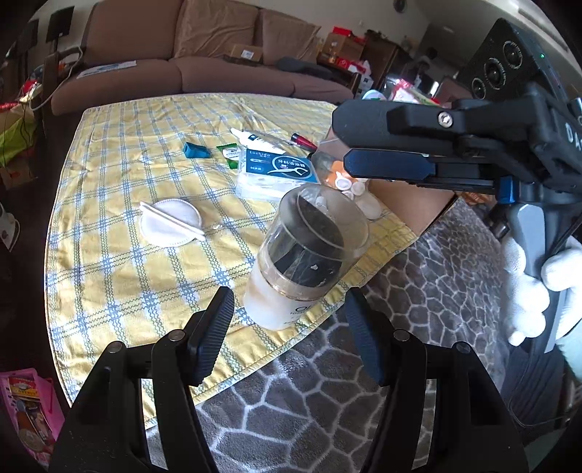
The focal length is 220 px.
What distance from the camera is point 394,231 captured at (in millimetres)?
281

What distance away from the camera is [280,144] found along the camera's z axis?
0.339 m

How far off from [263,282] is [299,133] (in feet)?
1.212

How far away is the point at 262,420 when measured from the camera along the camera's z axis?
0.104 m

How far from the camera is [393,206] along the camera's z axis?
31.4 centimetres

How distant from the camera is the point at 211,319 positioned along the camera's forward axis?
0.086m

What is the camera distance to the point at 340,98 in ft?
4.408

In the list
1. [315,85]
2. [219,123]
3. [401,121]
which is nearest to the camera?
[401,121]

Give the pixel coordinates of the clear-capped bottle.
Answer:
[304, 262]

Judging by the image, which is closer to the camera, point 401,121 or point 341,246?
point 401,121

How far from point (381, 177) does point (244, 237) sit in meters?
0.123

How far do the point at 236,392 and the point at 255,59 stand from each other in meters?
1.300

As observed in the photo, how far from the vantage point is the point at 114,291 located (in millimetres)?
121

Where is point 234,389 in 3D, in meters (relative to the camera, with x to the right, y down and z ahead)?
(-0.034, 0.096, 0.113)

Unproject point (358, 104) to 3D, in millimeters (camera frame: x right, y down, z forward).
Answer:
(25, -46, 67)

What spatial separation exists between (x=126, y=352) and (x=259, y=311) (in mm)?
87

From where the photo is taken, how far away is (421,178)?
121mm

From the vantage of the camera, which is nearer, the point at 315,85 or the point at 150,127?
the point at 150,127

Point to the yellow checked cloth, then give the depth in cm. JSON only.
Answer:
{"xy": [120, 255], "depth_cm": 14.3}
